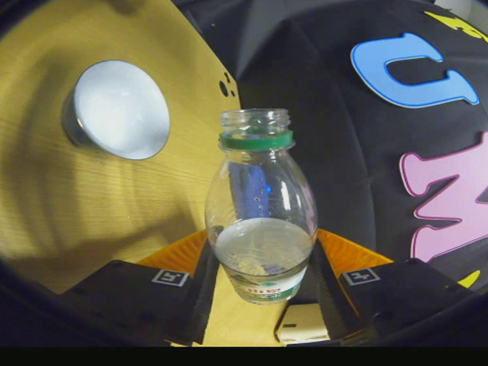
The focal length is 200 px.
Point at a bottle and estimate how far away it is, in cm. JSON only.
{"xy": [259, 213], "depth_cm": 9.2}
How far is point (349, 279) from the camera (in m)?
0.066
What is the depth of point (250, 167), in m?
0.094
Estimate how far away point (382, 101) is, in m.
0.389
